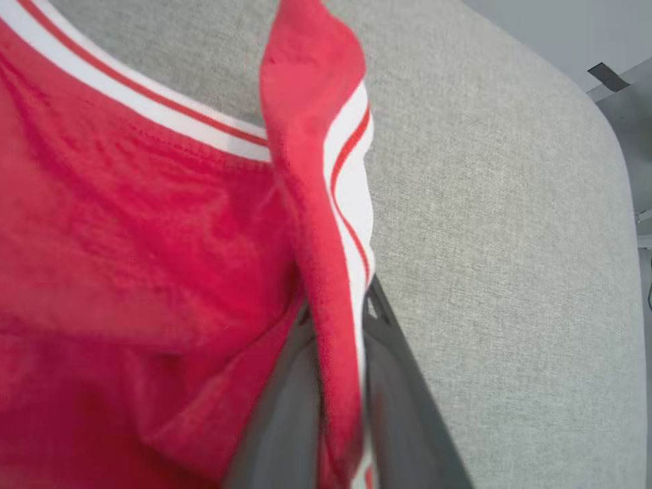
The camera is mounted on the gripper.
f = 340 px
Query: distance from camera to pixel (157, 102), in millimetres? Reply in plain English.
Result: In camera coordinates, pixel (157, 102) has a depth of 115 mm.
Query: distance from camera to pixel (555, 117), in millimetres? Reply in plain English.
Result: In camera coordinates, pixel (555, 117) has a depth of 230 mm.
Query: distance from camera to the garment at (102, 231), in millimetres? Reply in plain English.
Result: In camera coordinates, the garment at (102, 231) has a depth of 101 mm.
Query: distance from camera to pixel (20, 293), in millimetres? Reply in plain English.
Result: In camera coordinates, pixel (20, 293) has a depth of 88 mm.
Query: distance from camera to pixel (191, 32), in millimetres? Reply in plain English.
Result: In camera coordinates, pixel (191, 32) has a depth of 128 mm.
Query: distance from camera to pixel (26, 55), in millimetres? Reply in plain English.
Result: In camera coordinates, pixel (26, 55) has a depth of 98 mm.
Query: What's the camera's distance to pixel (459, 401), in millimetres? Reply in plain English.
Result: By my estimate, pixel (459, 401) is 147 mm from the camera.
